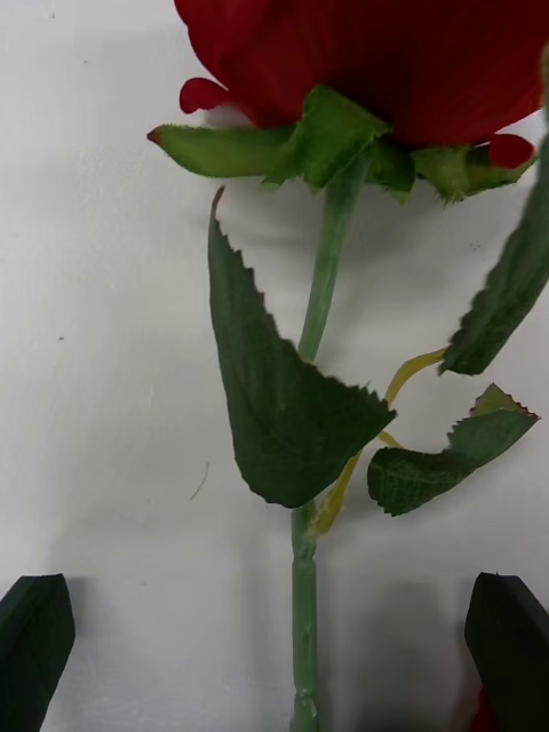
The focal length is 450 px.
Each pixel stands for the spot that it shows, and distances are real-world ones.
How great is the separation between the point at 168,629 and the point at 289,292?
0.089m

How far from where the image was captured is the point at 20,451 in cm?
11.0

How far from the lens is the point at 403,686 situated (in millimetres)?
109

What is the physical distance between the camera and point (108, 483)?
0.362ft

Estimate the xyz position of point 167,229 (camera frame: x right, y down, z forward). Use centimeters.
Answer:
(-2.8, -3.7, 11.9)

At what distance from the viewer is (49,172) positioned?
0.390 ft

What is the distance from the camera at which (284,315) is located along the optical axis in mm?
119

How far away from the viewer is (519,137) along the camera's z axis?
9.6 cm

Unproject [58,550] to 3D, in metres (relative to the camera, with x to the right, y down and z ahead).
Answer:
(-0.052, 0.045, 0.108)

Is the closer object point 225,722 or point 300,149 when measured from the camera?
point 300,149

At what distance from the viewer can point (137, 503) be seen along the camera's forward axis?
11.0cm

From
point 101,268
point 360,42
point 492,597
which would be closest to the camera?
point 360,42

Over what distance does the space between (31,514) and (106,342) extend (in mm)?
46

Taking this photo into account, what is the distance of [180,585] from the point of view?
4.28 inches

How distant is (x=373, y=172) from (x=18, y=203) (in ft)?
0.301

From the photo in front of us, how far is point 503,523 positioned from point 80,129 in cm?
15.4

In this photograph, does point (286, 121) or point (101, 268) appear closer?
point (286, 121)

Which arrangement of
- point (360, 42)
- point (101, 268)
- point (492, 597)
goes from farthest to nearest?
point (101, 268) > point (492, 597) > point (360, 42)

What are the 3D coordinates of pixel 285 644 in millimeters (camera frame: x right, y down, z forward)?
(3, 68, 109)

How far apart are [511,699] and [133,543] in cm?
8.6

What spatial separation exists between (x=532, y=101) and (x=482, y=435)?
6.2 cm

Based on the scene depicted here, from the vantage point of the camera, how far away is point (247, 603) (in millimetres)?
109

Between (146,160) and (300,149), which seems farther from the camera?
(146,160)
